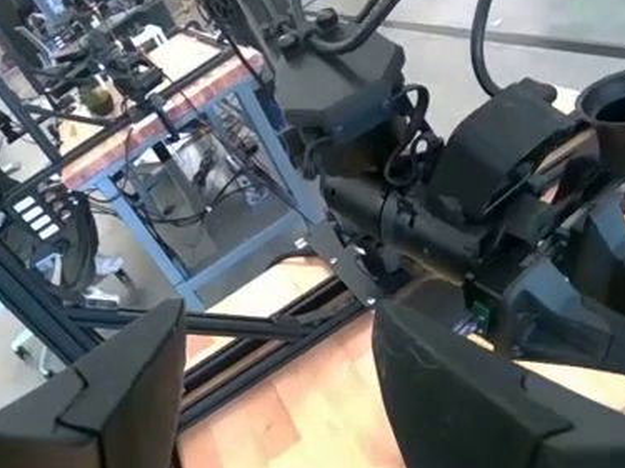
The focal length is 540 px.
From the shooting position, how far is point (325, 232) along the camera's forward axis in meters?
0.82

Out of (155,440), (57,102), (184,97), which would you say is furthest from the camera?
(57,102)

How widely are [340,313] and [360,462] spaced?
19.1 centimetres

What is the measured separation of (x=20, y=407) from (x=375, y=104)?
0.787 ft

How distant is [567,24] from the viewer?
9.128 feet

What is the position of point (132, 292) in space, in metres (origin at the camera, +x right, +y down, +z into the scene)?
(-0.828, 0.268, 2.403)

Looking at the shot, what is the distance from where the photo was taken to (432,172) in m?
0.29

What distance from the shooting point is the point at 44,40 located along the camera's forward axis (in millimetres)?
2767

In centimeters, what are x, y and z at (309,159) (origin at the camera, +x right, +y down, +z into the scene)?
(-0.3, -4.3, 31.2)

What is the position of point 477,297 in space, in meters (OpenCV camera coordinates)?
(0.077, 0.030, 0.271)

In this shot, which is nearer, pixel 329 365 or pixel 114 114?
pixel 329 365

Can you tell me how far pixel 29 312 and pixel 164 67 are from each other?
182.9 centimetres

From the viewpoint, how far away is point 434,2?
12.052 feet

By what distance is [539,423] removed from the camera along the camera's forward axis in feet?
0.21

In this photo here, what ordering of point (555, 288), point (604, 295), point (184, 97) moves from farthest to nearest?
point (184, 97)
point (604, 295)
point (555, 288)

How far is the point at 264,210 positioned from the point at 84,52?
968 millimetres

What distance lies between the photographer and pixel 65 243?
201.1cm

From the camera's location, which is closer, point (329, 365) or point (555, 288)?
point (555, 288)

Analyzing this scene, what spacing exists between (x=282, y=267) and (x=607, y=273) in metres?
0.58

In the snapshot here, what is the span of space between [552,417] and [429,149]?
0.24 metres

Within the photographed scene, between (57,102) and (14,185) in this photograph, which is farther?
(57,102)

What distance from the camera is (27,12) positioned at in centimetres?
282.9

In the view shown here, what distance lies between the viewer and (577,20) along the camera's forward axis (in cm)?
277.1
